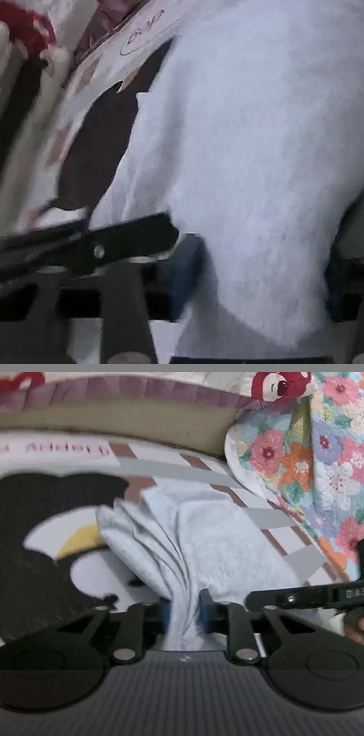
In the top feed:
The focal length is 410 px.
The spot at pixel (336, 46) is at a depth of 12 cm.
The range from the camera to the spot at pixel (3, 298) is 8 cm.
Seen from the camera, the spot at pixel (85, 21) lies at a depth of 63 cm.
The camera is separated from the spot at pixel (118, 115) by 42 cm.
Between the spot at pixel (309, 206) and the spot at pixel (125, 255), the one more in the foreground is the spot at pixel (309, 206).
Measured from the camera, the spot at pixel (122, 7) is 59 cm away.
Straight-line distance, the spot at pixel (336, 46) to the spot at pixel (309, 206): 6 cm.
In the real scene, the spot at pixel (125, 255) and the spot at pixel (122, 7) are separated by 51 cm, point to point.
